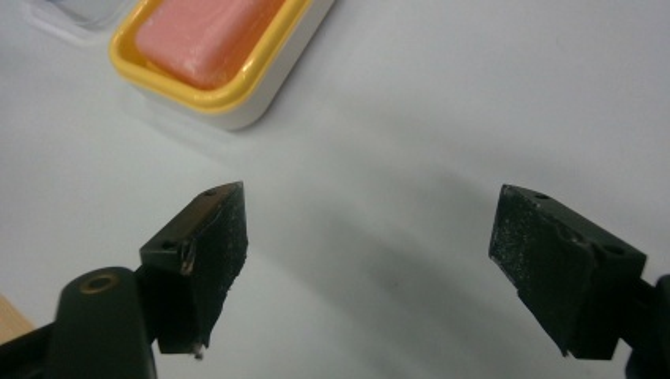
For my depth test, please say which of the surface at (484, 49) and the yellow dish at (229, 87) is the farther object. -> The surface at (484, 49).
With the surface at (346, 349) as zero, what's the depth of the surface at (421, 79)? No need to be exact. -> 4 centimeters.
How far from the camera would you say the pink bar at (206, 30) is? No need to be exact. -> 17 centimeters.
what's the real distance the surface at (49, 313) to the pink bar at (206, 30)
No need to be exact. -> 17 centimeters.
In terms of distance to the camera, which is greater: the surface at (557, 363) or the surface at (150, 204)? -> The surface at (150, 204).
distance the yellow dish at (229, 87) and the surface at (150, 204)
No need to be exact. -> 8 centimeters.
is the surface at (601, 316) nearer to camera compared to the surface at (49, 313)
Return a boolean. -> True
